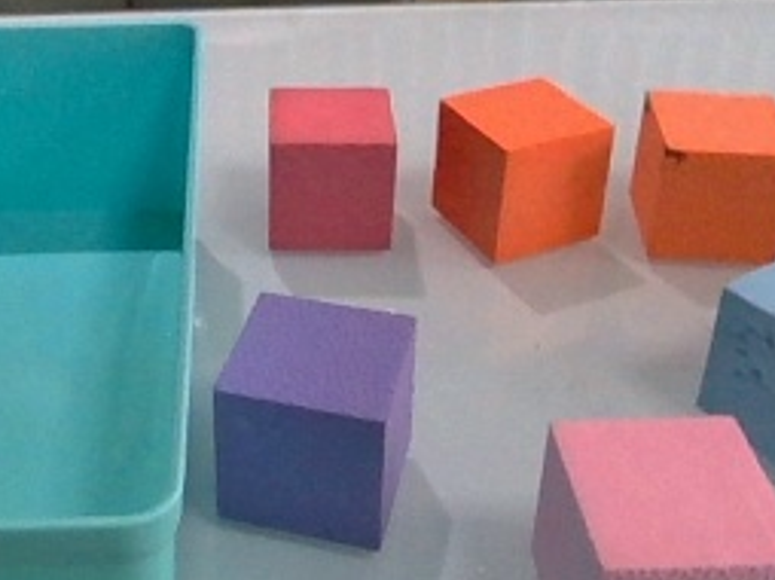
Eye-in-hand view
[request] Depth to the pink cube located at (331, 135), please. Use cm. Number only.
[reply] 55.9
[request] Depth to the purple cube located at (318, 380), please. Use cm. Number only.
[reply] 40.4
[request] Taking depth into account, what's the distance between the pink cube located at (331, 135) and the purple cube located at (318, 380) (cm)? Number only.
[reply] 17.8
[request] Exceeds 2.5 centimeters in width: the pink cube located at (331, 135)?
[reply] Yes.
